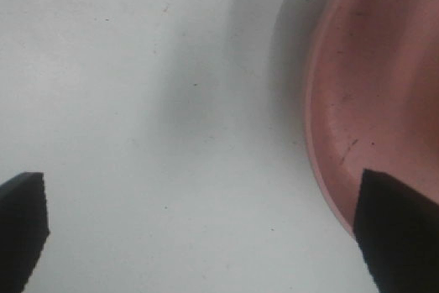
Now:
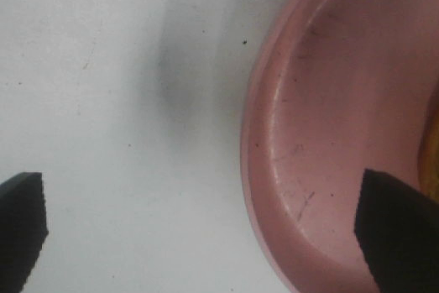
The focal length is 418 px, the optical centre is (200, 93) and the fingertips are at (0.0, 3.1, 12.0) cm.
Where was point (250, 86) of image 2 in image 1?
[310, 37]
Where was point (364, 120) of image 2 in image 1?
[408, 75]
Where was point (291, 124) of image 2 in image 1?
[343, 74]
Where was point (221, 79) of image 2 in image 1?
[283, 30]
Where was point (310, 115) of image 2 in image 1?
[362, 67]
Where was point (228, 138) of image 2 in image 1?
[283, 85]
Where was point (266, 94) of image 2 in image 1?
[325, 45]
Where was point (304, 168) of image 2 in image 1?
[350, 116]
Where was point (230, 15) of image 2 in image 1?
out of view
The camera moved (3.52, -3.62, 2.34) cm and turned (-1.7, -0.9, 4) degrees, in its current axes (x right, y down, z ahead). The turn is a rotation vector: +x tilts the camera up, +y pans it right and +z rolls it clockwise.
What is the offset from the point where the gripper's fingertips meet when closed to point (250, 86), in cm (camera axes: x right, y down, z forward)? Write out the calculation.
Same point in image 1: (310, 37)
Lens distortion: small
Without the rotation = (310, 37) rotated by (1.7, 0.9, -4) degrees = (313, 16)
Shift in y = 16 − 86 = -70 px
Pixels from centre = 16 − 93 = -77 px
Depth = (focal length × move down − pixels from centre × move ahead) ÷ shift = (418 × (-3.62) − (-77) × 2.34) ÷ (-70) = (-1513.16 − (-180.18)) ÷ (-70) = -1332.98 ÷ (-70) = 19.0 cm
Right of the camera = (x − centre x) × depth ÷ focal length = (250 − 200) × 19.0 ÷ 418 = 2.3 cm
Down from the camera = (y − centre y) × depth ÷ focal length = (86 − 93) × 19.0 ÷ 418 = -0.3 cm
From the fingertips = (right, down, depth) − fingertips = (2.3, -0.3, 19.0) − (0.0, 3.1, 12.0) = (2.3, -3.4, 7.0) cm
Between the fingers? no
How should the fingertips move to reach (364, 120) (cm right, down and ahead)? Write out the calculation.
Same point in image 1: (408, 75)
Lens distortion: small
Without the rotation = (408, 75) rotated by (1.7, 0.9, -4) degrees = (415, 48)
Shift in y = 48 − 120 = -72 px
Pixels from centre = 48 − 93 = -45 px
Depth = (focal length × move down − pixels from centre × move ahead) ÷ shift = (418 × (-3.62) − (-45) × 2.34) ÷ (-72) = (-1513.16 − (-105.3)) ÷ (-72) = -1407.86 ÷ (-72) = 19.6 cm
Right of the camera = (x − centre x) × depth ÷ focal length = (364 − 200) × 19.6 ÷ 418 = 7.7 cm
Down from the camera = (y − centre y) × depth ÷ focal length = (120 − 93) × 19.6 ÷ 418 = 1.3 cm
From the fingertips = (right, down, depth) − fingertips = (7.7, 1.3, 19.6) − (0.0, 3.1, 12.0) = (7.7, -1.8, 7.6) cm
Between the fingers? no
